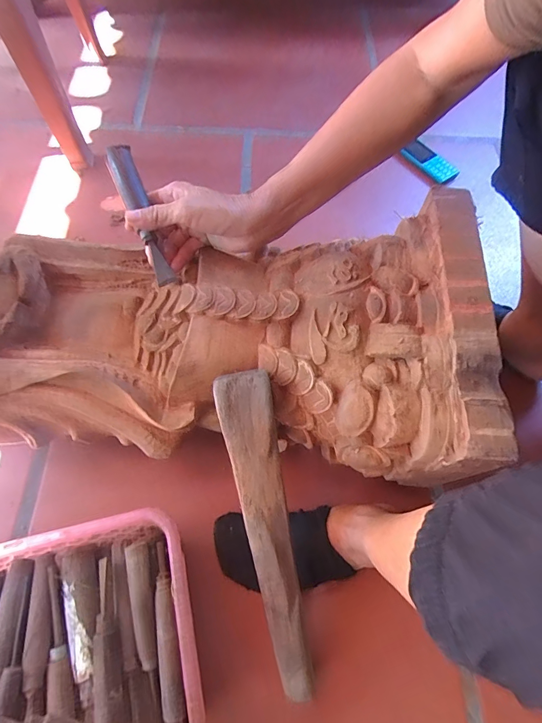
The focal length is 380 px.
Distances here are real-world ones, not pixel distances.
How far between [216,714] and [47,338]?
1.387 ft

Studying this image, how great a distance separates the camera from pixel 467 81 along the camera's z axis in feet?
1.100

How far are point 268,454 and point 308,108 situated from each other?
0.930m

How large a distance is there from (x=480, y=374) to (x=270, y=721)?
40.5 cm

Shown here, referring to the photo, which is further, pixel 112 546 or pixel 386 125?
pixel 112 546

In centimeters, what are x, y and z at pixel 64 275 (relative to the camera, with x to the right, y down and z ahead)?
(-24.1, -10.1, 43.9)

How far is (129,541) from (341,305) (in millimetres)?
341

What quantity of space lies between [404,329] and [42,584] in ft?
1.446

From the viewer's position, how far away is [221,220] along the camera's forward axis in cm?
35.6

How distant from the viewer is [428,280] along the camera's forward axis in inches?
14.90

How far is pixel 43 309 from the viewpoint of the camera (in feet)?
1.391

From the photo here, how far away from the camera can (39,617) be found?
367mm

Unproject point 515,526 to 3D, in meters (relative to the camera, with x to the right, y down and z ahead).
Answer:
(0.095, 0.064, 0.146)

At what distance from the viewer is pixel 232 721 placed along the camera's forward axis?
0.376 metres

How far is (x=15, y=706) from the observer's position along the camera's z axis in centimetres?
32.7

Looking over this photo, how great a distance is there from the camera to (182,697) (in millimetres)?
351

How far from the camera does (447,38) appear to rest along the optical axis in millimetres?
299

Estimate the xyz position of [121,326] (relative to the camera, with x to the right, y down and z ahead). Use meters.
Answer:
(-0.166, -0.039, 0.419)

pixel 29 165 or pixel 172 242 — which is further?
pixel 29 165

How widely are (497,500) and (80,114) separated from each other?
3.387 feet

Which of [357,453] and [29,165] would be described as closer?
[357,453]
